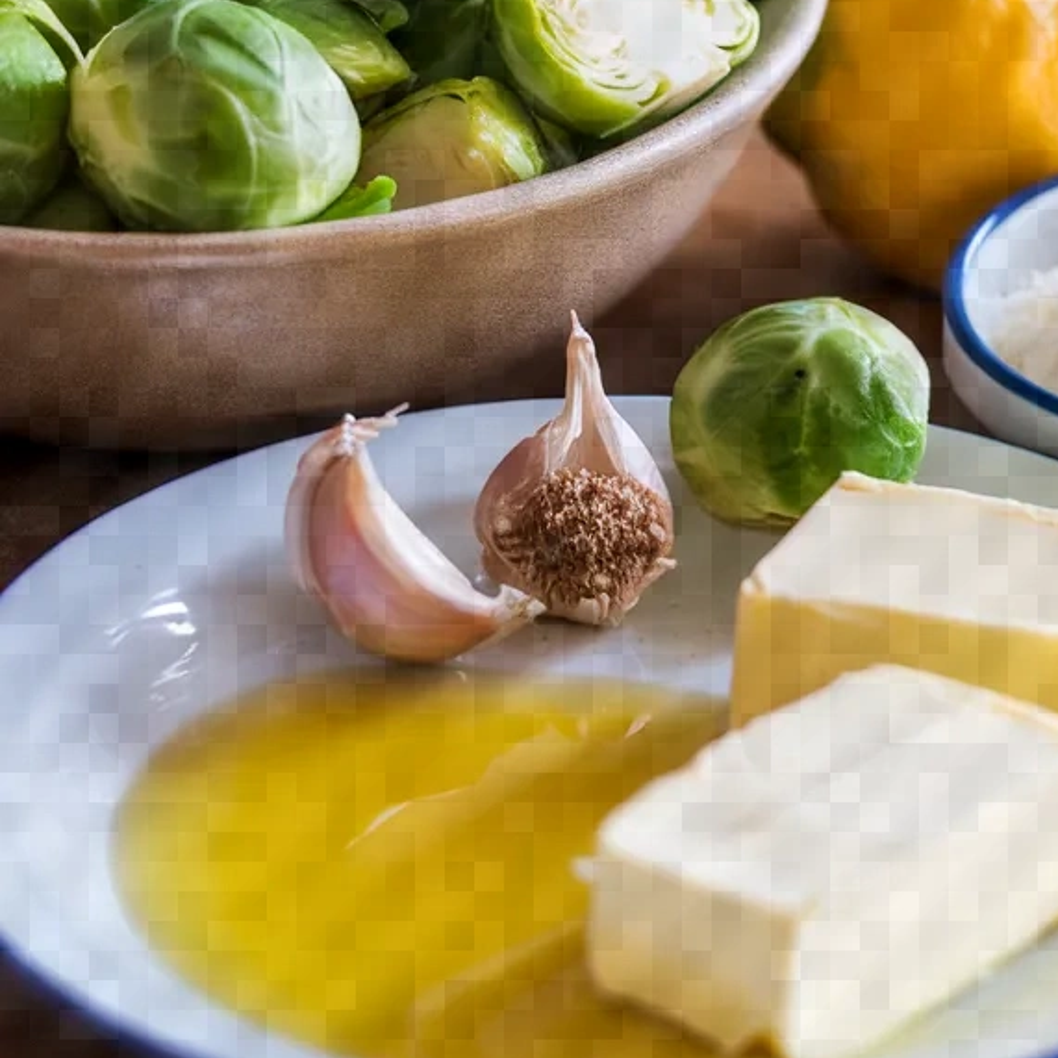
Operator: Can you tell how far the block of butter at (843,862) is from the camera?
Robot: 49.1 cm
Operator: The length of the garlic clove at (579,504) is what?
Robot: 4.2 cm
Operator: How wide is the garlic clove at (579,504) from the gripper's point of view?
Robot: 2.6 cm
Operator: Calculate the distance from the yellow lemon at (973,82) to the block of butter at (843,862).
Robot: 21.2 cm
